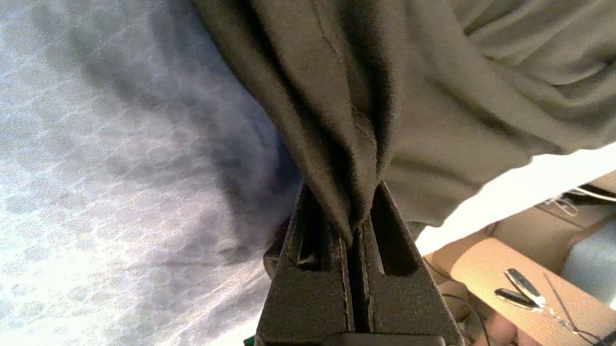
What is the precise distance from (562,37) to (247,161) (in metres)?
0.181

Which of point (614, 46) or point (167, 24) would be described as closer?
point (167, 24)

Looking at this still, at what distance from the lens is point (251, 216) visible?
136mm

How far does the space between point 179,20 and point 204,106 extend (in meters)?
0.025

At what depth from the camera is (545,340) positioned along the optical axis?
40.27 inches

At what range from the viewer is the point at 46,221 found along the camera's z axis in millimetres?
101

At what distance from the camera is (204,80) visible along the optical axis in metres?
0.108

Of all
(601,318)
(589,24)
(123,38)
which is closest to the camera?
(123,38)

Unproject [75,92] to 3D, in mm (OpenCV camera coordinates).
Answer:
(-61, -21, 92)

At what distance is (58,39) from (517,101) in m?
0.187

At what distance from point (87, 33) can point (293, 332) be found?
3.44 inches

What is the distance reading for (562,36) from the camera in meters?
0.185

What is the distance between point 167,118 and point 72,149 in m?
0.026

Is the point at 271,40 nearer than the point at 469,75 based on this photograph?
Yes

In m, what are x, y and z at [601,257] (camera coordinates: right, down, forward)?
(0.955, 0.276, 1.136)

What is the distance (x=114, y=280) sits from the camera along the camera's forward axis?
0.121m

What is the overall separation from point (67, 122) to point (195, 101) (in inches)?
1.35

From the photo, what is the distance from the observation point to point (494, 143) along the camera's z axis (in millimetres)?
187

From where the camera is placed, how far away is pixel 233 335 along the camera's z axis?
171 millimetres

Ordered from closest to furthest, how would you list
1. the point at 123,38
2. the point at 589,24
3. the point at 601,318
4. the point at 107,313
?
the point at 123,38, the point at 107,313, the point at 589,24, the point at 601,318

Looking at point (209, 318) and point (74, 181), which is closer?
point (74, 181)

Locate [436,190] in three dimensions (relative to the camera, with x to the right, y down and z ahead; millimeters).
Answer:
(67, 9, 183)

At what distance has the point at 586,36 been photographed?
19.5cm
